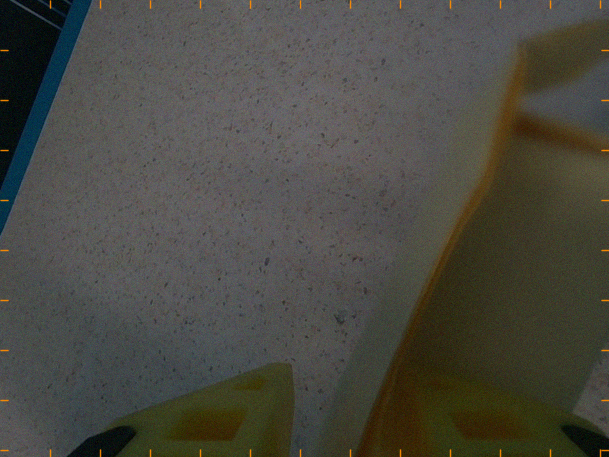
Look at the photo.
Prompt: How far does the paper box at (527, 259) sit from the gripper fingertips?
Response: I'd put it at 4.9 cm.

